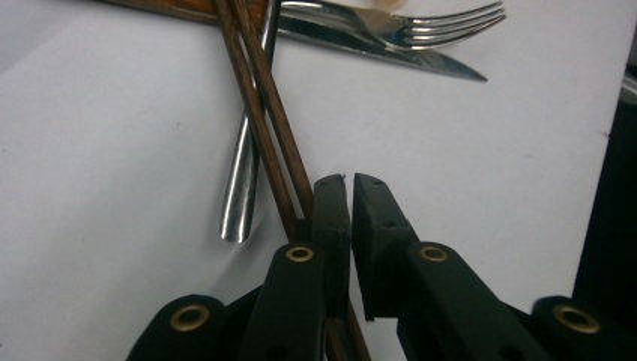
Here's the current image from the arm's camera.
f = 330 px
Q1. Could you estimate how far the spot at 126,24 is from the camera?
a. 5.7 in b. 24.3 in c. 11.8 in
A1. a

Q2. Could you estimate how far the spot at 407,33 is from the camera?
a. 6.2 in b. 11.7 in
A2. a

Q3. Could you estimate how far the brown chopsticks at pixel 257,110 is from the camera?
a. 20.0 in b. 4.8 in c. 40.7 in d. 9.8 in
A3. b

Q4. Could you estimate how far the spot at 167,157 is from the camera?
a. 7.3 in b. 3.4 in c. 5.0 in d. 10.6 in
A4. c

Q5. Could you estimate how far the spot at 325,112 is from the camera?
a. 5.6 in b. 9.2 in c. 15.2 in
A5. a

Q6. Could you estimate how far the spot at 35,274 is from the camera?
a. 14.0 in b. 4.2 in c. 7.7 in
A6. b

